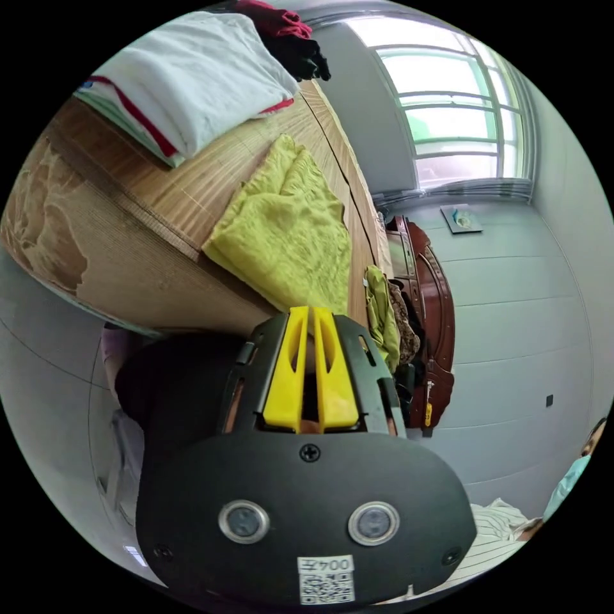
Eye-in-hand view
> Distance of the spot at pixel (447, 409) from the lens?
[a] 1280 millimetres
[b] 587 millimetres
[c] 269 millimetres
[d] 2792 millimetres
[a]
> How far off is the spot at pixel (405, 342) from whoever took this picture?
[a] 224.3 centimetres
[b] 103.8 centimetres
[b]
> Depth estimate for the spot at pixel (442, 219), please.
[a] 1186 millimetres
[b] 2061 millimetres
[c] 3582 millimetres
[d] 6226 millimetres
[b]
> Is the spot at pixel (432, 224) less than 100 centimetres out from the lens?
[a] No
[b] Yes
[a]
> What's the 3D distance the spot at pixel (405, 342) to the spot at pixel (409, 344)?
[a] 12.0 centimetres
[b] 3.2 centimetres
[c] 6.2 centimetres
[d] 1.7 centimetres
[b]
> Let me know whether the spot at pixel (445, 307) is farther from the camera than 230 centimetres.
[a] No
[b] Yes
[a]
